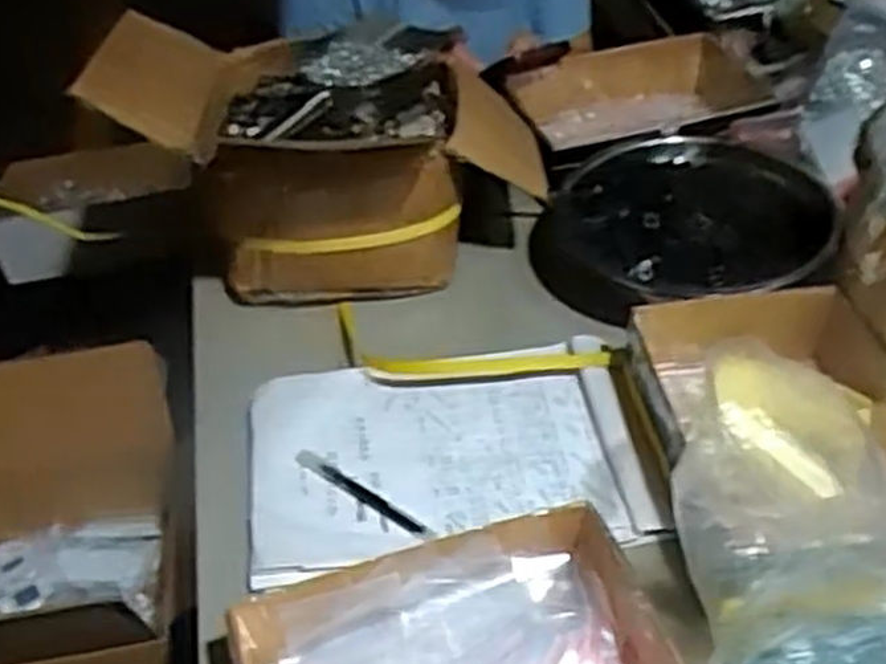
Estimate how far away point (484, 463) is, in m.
0.778
